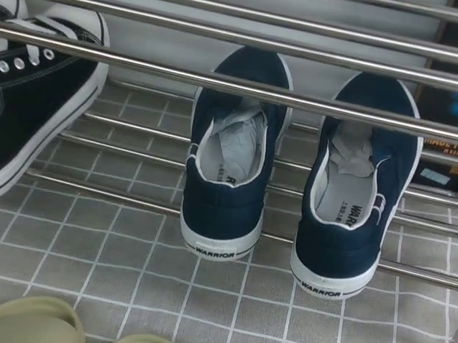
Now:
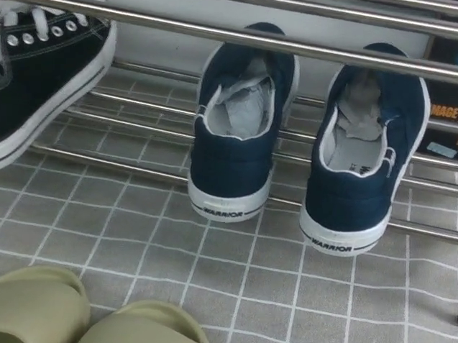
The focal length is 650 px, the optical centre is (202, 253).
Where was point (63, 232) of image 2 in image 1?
[58, 257]
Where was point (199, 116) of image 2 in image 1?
[191, 155]
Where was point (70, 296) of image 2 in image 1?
[64, 332]
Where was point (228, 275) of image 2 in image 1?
[220, 305]
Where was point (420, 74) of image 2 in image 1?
[409, 131]
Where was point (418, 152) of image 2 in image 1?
[410, 184]
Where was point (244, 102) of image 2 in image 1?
[237, 135]
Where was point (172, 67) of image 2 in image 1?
[170, 82]
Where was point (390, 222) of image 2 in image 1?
[380, 263]
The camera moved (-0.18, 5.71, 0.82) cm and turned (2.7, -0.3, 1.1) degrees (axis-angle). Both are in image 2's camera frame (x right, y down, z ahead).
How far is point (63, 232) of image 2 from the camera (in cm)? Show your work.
In image 1: (58, 257)
Lens distortion: small
Corrected for the turn = (58, 257) rotated by (-2.7, 0.3, -1.1) degrees = (62, 290)
Parallax in y = 290 - 232 = 58 px
Pixels from centre = 290 - 253 = 37 px
Depth = (focal length × move down - pixels from centre × move ahead) / parallax = (650 × 5.71 - 37 × 0.82) / 58 = (3711.5 - 30.34) / 58 = 3681.16 / 58 = 63.5 cm
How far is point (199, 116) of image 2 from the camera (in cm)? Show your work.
In image 1: (191, 155)
Lens distortion: small
Corrected for the turn = (191, 155) rotated by (-2.7, 0.3, -1.1) degrees = (193, 186)
Parallax in y = 186 - 116 = 70 px
Pixels from centre = 186 - 253 = -67 px
Depth = (focal length × move down - pixels from centre × move ahead) / parallax = (650 × 5.71 - (-67) × 0.82) / 70 = (3711.5 - (-54.94)) / 70 = 3766.44 / 70 = 53.8 cm
